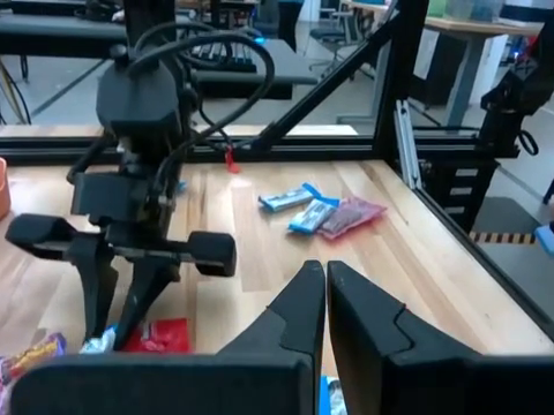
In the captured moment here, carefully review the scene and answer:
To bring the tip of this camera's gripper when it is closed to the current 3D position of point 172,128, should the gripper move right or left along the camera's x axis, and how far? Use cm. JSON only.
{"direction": "left", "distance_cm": 9.5}

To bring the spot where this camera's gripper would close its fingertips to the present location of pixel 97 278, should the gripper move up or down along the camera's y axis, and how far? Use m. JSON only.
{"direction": "down", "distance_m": 0.039}

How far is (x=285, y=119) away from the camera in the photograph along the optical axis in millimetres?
602

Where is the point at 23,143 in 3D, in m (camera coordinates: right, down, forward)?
(-0.400, -0.101, 0.603)

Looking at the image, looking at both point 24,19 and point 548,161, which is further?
point 548,161

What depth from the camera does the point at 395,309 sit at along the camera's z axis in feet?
0.239

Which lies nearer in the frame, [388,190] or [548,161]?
[388,190]

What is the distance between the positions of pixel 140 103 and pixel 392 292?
0.291 metres

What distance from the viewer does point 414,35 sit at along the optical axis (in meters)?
0.558

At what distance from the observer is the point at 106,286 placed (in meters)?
0.328

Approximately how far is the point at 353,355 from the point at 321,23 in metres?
5.519

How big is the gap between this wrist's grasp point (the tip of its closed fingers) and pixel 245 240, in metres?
0.338

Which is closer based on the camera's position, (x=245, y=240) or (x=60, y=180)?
(x=245, y=240)

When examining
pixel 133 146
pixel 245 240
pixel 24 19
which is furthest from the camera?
pixel 24 19

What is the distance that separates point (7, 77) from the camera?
3.186ft

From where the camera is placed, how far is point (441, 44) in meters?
3.336

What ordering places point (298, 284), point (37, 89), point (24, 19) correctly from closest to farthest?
point (298, 284) < point (24, 19) < point (37, 89)

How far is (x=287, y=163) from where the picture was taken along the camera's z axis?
632 millimetres

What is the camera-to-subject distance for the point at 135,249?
0.321 meters

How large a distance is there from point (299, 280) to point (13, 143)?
0.672 m

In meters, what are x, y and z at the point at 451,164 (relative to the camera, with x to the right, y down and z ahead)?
(0.326, -0.081, 0.682)

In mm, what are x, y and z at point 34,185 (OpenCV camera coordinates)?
(-335, -31, 525)

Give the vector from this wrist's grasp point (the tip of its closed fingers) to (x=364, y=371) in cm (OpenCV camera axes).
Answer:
(0.2, 1.1, -4.0)

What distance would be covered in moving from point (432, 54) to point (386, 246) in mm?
3550

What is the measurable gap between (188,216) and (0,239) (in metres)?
0.203

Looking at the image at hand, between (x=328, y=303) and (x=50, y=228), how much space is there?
307mm

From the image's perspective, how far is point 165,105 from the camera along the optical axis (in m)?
0.283
